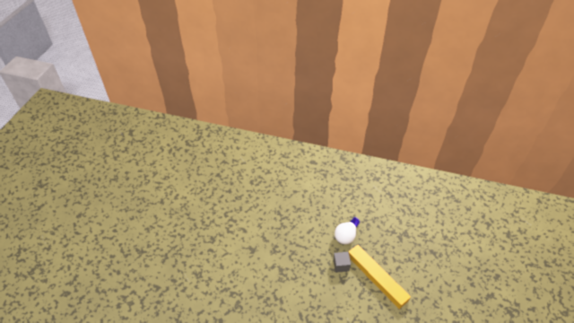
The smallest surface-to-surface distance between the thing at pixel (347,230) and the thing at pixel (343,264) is 2.3 centimetres.
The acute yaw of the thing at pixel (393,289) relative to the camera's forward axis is 39°.
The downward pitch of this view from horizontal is 49°.
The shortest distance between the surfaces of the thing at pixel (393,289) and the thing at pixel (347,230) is 1.2 centimetres.
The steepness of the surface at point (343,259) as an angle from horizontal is 0°.
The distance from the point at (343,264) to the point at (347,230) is 6.5 centimetres.
